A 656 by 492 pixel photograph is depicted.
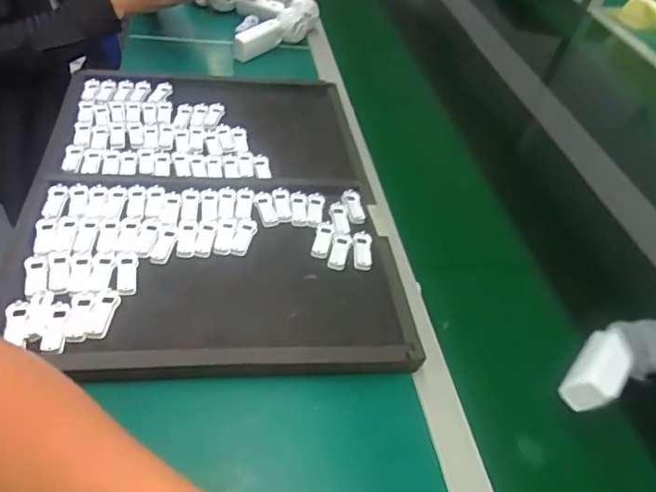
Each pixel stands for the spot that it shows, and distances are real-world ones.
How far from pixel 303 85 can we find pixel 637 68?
3.774 ft

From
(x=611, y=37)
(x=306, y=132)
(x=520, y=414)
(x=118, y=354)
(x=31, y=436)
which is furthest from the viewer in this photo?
(x=611, y=37)

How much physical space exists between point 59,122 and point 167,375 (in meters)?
0.45

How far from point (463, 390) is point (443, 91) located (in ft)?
2.40

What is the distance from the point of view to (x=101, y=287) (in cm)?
54.1

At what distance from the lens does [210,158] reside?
2.399 feet

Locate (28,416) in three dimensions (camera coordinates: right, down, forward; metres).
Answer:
(-0.184, 0.105, 0.315)

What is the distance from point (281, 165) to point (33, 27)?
1.515 ft

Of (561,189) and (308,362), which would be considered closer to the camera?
(308,362)

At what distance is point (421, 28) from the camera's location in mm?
1073

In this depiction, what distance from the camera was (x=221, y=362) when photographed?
49.6cm

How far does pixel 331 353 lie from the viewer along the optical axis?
0.52 metres

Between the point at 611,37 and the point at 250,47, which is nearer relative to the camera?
the point at 250,47

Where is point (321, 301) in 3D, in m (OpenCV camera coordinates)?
(-0.008, 0.061, 0.584)

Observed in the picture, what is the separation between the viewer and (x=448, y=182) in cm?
124.3

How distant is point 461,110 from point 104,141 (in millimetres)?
760

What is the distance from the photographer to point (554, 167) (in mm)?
1156

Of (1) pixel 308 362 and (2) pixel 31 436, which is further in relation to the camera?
(1) pixel 308 362

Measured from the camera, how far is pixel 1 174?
971 mm

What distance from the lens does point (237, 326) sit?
544 mm

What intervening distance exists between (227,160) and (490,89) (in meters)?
0.66

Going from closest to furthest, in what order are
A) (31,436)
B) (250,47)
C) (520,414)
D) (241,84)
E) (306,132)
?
(31,436) < (520,414) < (306,132) < (241,84) < (250,47)

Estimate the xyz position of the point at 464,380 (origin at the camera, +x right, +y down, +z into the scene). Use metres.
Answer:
(0.160, 0.159, 0.634)
